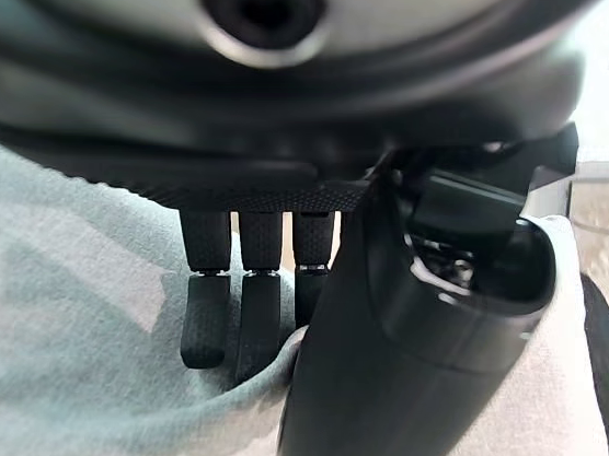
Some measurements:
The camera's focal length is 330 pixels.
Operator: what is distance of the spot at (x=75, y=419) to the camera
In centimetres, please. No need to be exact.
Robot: 12
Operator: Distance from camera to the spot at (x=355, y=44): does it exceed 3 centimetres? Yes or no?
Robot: Yes
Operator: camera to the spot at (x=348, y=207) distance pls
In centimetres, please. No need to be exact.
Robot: 9
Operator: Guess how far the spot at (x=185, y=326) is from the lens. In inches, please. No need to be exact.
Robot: 5
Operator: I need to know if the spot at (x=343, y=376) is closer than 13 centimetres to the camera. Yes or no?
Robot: Yes
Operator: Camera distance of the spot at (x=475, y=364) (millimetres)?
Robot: 62
